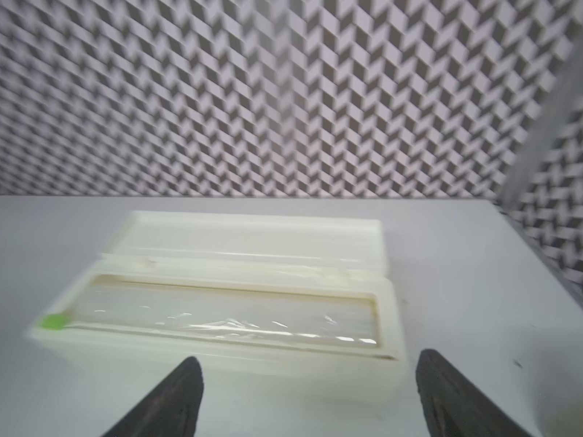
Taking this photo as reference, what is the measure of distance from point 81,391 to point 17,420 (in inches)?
2.18

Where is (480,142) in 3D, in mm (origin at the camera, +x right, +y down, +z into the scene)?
(339, -127, 454)

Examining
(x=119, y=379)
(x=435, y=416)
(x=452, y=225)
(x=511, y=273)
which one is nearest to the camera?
(x=435, y=416)

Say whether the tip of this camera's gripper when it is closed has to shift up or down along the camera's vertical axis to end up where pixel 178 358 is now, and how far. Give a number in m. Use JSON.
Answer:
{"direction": "down", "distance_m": 0.092}

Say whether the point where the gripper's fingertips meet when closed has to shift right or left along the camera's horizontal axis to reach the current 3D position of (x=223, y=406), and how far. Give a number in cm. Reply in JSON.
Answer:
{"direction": "left", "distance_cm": 6.9}

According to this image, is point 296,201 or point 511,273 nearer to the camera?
point 511,273

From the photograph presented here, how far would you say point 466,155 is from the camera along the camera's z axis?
47.0 cm

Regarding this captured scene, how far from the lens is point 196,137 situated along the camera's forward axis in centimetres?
49.1

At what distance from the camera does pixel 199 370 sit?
9.2 cm

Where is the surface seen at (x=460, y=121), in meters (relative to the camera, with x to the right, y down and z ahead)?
(0.291, -0.156, 0.437)

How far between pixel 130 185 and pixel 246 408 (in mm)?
525

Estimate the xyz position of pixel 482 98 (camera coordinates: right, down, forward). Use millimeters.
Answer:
(311, -183, 415)

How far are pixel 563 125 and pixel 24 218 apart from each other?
102.8 cm

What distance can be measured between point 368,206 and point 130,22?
1.690 feet

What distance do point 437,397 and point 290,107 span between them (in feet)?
1.466

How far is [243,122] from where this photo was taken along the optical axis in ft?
1.543

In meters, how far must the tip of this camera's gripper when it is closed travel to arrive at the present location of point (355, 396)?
0.192

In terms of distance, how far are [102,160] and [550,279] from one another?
847 mm

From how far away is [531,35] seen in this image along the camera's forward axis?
14.39 inches

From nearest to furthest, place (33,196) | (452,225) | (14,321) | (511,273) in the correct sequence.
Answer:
(14,321) < (511,273) < (452,225) < (33,196)

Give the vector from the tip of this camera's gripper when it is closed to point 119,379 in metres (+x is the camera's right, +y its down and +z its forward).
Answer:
(-0.189, 0.109, 0.161)

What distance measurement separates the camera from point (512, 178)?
481 mm

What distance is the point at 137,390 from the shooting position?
24.6 centimetres

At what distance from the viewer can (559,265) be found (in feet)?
1.369

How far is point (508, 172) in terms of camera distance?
1.587 feet

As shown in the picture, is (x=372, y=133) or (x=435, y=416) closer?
(x=435, y=416)
